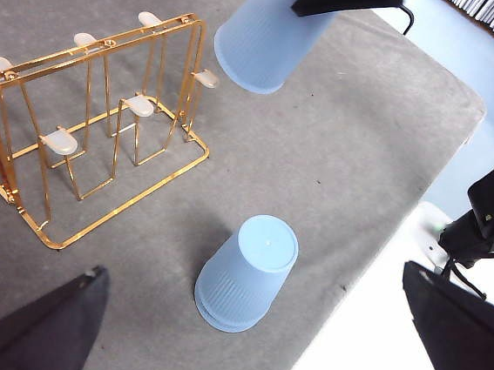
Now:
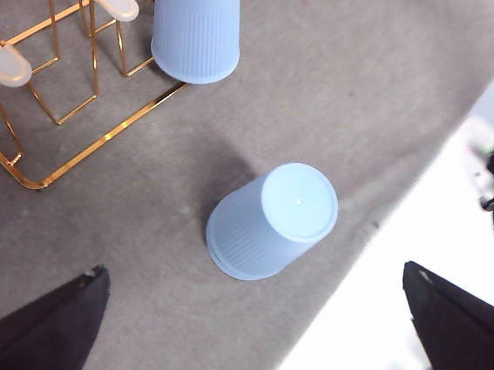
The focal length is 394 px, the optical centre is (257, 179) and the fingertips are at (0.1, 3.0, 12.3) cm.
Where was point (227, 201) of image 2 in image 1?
[212, 259]
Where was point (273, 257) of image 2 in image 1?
[251, 293]
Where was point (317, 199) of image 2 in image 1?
[282, 241]
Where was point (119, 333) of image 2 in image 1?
out of view
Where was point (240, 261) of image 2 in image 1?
[223, 306]
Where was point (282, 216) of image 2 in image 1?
[255, 253]
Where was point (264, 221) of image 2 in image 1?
[241, 259]
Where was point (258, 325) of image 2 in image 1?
out of view
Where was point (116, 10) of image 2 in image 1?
[137, 109]
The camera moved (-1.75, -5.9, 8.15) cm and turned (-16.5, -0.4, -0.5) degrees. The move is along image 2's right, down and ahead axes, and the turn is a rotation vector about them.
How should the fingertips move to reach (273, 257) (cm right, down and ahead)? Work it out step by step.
Same point in image 1: (251, 293)
Lens distortion: small
Corrected for the turn = (251, 293) rotated by (16.5, 0.4, 0.5) degrees = (253, 176)
Disparity in y = 176 − 257 = -81 px
Pixels from centre = 176 − 179 = -3 px
Depth = (focal length × move down − pixels from centre × move ahead) ÷ disparity = (394 × (-5.9) − (-3) × 8.15) ÷ (-81) = (-2324.6 − (-24.45)) ÷ (-81) = -2300.15 ÷ (-81) = 28.4 cm
Right of the camera = (x − centre x) × depth ÷ focal length = (273 − 257) × 28.4 ÷ 394 = 1.2 cm
Down from the camera = (y − centre y) × depth ÷ focal length = (257 − 179) × 28.4 ÷ 394 = 5.6 cm
Offset = (right, down, depth) − fingertips = (1.2, 5.6, 28.4) − (0.1, 3.0, 12.3) = (1.1, 2.6, 16.1) cm
Between the fingers? no
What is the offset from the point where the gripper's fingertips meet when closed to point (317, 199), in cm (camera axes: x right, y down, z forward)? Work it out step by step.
Same point in image 1: (282, 241)
Lens distortion: small
Corrected for the turn = (282, 241) rotated by (16.5, 0.4, 0.5) degrees = (285, 127)
Disparity in y = 127 − 199 = -72 px
Pixels from centre = 127 − 179 = -52 px
Depth = (focal length × move down − pixels from centre × move ahead) ÷ disparity = (394 × (-5.9) − (-52) × 8.15) ÷ (-72) = (-2324.6 − (-423.8)) ÷ (-72) = -1900.8 ÷ (-72) = 26.4 cm
Right of the camera = (x − centre x) × depth ÷ focal length = (317 − 257) × 26.4 ÷ 394 = 4.0 cm
Down from the camera = (y − centre y) × depth ÷ focal length = (199 − 179) × 26.4 ÷ 394 = 1.3 cm
Offset = (right, down, depth) − fingertips = (4.0, 1.3, 26.4) − (0.1, 3.0, 12.3) = (3.9, -1.7, 14.1) cm
Between the fingers? no
